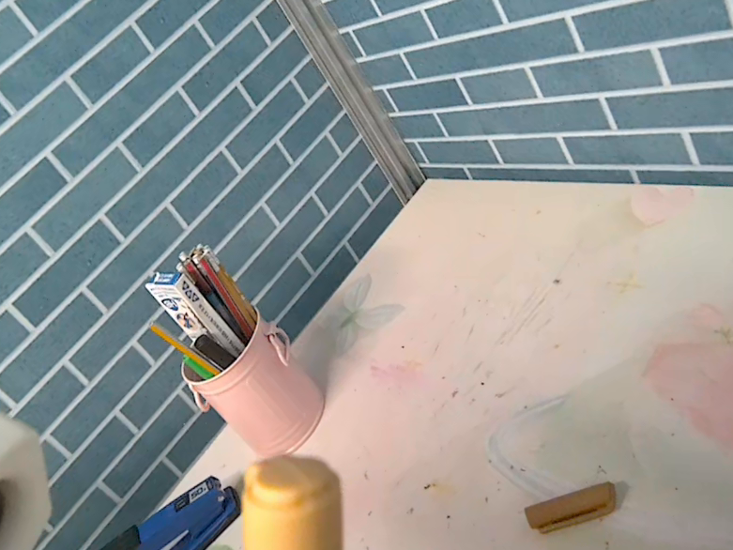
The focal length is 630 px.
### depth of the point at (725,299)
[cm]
50.6 cm.

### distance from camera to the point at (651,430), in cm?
Estimated at 46.6 cm.

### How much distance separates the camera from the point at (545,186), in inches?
Close to 27.8 in.

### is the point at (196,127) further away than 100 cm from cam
nope

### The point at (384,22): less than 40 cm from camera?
nope

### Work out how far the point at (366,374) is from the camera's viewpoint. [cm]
Maybe 64.8 cm.

